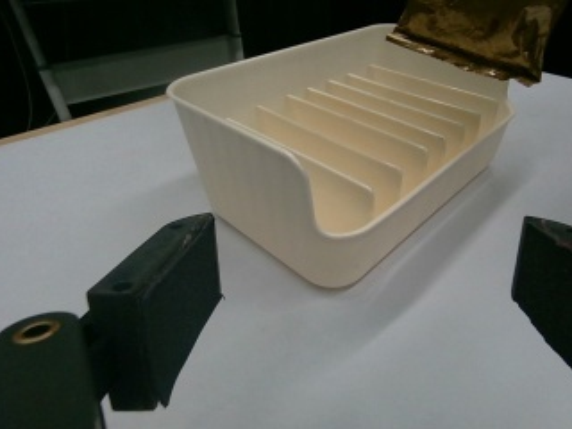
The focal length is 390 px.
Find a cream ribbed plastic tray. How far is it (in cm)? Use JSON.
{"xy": [245, 151], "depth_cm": 19.8}
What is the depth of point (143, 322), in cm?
6.4
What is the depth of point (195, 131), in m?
0.227
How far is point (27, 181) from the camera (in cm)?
31.9
